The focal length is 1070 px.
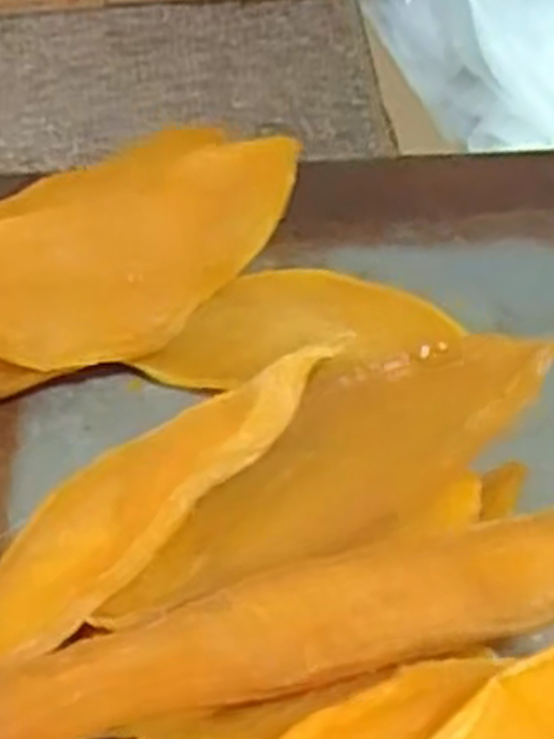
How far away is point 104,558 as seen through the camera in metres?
0.27

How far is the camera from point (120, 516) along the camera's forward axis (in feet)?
0.91

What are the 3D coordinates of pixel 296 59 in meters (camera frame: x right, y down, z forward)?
(0.037, -0.501, 1.848)

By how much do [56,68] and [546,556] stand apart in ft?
5.66

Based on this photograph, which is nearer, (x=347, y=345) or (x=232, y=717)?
(x=232, y=717)

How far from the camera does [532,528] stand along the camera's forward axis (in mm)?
259

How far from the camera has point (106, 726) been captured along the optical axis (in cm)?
23.6

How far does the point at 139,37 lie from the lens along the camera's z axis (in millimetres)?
1846

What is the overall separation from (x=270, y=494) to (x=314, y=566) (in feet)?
0.11

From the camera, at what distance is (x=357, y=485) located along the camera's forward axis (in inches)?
11.08

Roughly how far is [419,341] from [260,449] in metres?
0.06

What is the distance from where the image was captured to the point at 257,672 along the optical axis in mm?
238

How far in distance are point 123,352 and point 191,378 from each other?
0.02 m

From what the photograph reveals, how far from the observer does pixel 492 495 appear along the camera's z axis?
29.1cm

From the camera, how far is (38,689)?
0.778ft

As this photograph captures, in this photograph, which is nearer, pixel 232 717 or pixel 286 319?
pixel 232 717

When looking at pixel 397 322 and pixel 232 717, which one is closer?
pixel 232 717

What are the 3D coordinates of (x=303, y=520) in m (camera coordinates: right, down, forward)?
(0.007, 0.039, 0.274)

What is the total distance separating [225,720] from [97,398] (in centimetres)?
11.9

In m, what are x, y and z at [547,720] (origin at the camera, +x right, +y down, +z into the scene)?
(0.055, 0.071, 0.209)

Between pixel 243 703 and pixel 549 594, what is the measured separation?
7.7 centimetres
